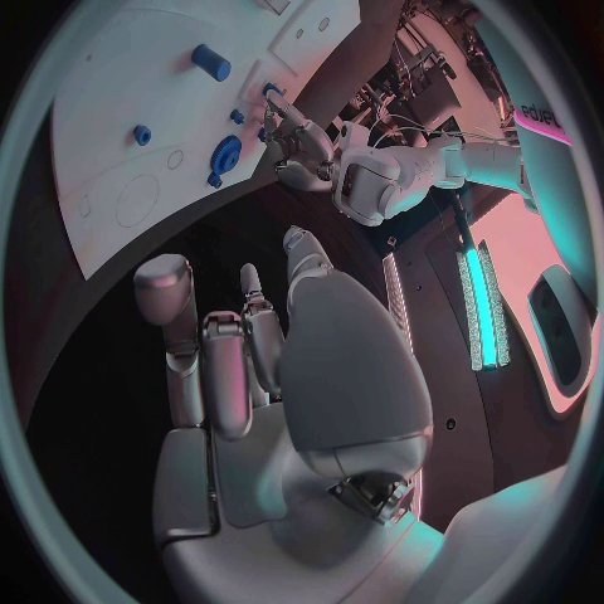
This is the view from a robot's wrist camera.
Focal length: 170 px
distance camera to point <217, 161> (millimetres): 216
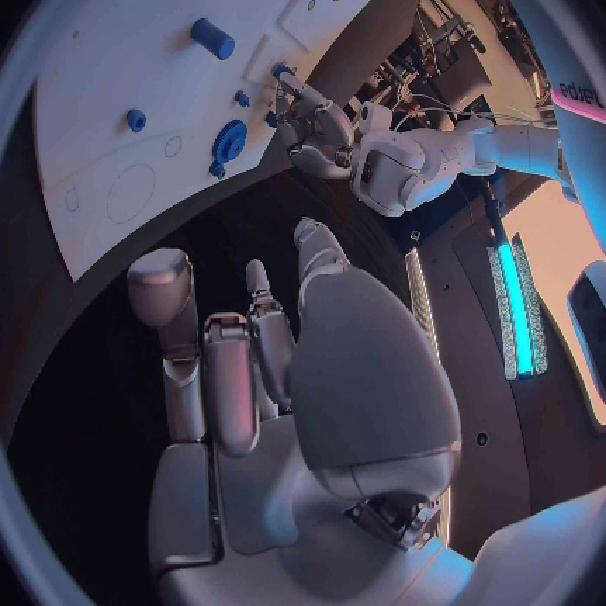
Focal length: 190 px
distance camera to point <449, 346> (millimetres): 1203
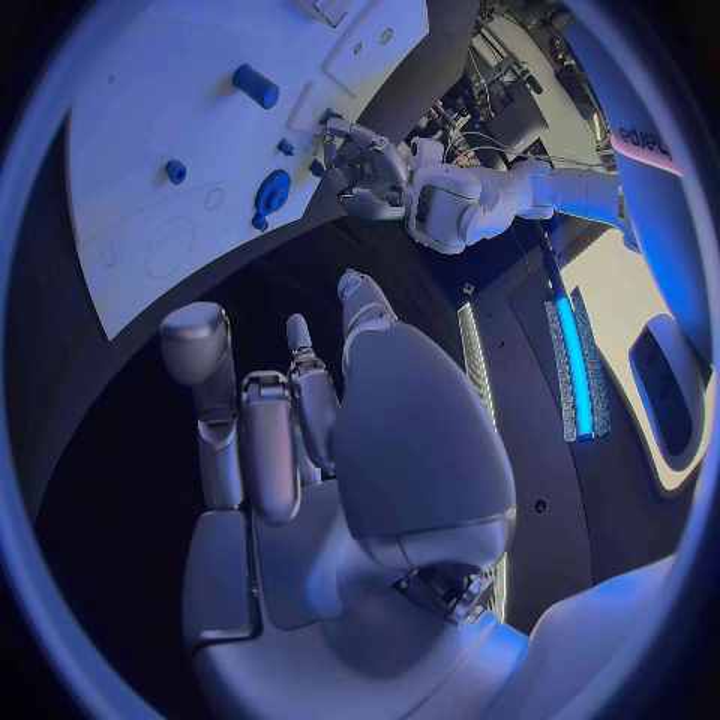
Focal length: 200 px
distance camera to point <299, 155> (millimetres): 230
